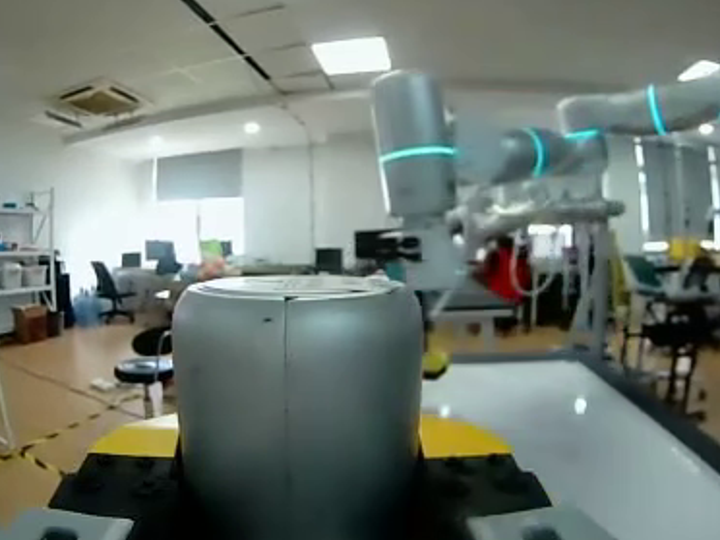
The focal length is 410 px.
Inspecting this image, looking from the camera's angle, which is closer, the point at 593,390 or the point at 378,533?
the point at 378,533

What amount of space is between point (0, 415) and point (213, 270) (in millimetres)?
1477

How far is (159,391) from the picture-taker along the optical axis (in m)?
2.411

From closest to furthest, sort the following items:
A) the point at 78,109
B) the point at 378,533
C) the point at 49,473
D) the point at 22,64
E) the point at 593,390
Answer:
the point at 378,533 → the point at 593,390 → the point at 49,473 → the point at 22,64 → the point at 78,109

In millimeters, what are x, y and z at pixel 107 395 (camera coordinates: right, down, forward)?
(-1653, 882, 2278)

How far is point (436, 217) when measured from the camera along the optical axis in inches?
20.09

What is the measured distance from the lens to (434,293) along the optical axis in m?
0.573

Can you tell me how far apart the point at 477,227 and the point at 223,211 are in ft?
13.221

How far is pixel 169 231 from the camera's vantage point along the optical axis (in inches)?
199.90

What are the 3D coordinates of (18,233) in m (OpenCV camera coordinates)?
(-3.896, -0.360, 3.500)

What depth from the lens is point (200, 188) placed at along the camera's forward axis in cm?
504.4

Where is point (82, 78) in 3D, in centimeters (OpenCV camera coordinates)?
(-248.5, -173.5, 279.4)

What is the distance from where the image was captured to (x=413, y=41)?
2.918m

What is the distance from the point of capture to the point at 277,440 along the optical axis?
6.8 cm

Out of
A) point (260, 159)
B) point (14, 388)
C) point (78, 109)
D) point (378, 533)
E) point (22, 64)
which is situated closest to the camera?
point (378, 533)

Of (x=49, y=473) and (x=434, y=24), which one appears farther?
(x=434, y=24)

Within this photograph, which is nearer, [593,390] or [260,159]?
[593,390]

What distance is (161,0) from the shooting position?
6.550 feet

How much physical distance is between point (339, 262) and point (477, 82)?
2431 mm

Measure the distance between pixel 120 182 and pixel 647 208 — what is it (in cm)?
693.3

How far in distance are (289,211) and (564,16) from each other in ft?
12.420

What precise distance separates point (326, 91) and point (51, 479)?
12.876 ft

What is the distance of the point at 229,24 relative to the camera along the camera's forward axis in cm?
244.8
